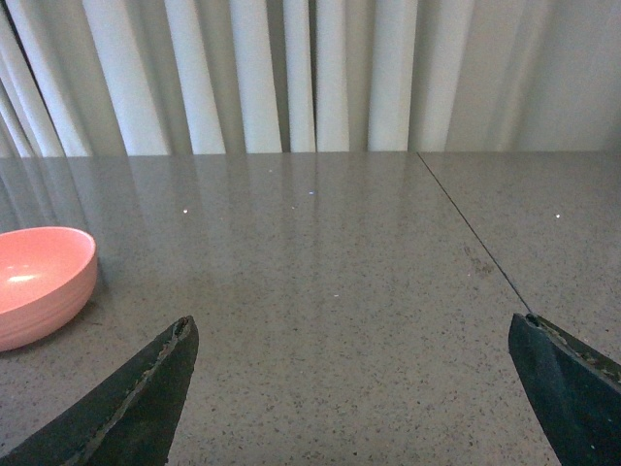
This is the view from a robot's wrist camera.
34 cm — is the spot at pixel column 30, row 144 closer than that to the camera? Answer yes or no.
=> no
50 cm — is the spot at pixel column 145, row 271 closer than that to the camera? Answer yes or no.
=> yes
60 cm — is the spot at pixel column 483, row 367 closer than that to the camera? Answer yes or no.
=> yes
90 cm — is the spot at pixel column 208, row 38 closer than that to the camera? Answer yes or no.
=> yes
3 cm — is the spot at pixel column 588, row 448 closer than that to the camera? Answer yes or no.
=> no
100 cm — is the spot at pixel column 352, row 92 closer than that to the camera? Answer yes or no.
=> yes
